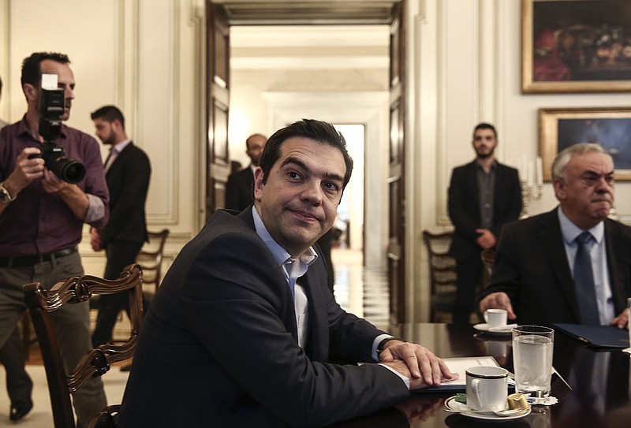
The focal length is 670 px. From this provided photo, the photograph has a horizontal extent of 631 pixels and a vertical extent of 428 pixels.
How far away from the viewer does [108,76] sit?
5.64m

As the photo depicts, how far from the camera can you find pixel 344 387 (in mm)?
1257

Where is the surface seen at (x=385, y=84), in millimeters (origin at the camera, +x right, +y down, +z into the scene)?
(1131, -2095, 10812)

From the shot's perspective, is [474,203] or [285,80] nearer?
[474,203]

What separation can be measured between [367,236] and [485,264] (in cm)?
927

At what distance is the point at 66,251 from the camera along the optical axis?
2.72 metres

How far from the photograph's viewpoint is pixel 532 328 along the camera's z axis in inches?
57.2

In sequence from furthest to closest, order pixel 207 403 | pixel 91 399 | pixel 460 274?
pixel 460 274 > pixel 91 399 > pixel 207 403

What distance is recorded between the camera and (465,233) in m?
5.03

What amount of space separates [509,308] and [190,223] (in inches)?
149

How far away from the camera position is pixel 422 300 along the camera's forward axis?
5566mm

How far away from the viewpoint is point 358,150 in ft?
58.4

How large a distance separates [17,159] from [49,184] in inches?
6.0

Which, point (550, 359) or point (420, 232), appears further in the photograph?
point (420, 232)

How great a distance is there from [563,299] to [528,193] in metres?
3.15

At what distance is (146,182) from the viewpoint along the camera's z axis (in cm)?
450

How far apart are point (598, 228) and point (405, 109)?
3.05m

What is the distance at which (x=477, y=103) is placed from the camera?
552cm

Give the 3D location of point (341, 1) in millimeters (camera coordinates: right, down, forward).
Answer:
(211, -1756, 5504)

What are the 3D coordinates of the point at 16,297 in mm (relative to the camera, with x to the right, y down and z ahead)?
(-1187, 331, 2646)

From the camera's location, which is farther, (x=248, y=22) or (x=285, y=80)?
(x=285, y=80)

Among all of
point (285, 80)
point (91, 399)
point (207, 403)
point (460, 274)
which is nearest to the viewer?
point (207, 403)

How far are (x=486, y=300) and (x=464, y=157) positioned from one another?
11.3ft
